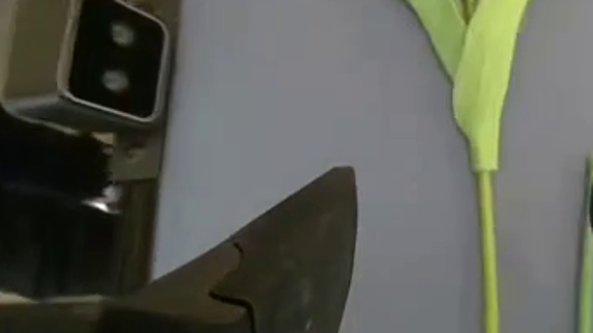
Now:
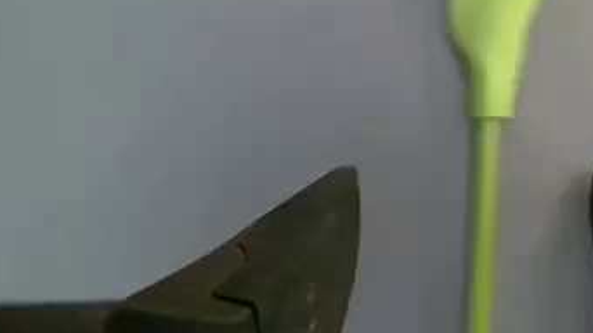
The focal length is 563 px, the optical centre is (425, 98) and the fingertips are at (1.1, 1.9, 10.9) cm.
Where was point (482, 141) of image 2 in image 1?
[481, 187]
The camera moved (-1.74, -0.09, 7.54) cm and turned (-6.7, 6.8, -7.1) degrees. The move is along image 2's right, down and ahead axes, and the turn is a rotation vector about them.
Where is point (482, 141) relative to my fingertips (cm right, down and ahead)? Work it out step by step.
In image 1: (481, 187)
Lens distortion: small
With the camera's turn undone = (481, 187) rotated by (6.7, -6.8, 7.1) degrees = (407, 122)
Shift in x = 407 - 482 = -75 px
Pixels from centre = 407 - 425 = -18 px
Depth = (focal length * move right - pixels from centre * move ahead) / shift = (563 * (-1.74) - (-18) * 7.54) / (-75) = (-979.62 - (-135.72)) / (-75) = -843.9 / (-75) = 11.3 cm
Right of the camera = (x - centre x) * depth / focal length = (482 - 425) * 11.3 / 563 = 1.1 cm
Down from the camera = (y - centre y) * depth / focal length = (141 - 98) * 11.3 / 563 = 0.9 cm
Offset = (right, down, depth) - fingertips = (1.1, 0.9, 11.3) - (1.1, 1.9, 10.9) = (0.0, -1.0, 0.4) cm
If I closed now, would that point be between the fingertips? maybe
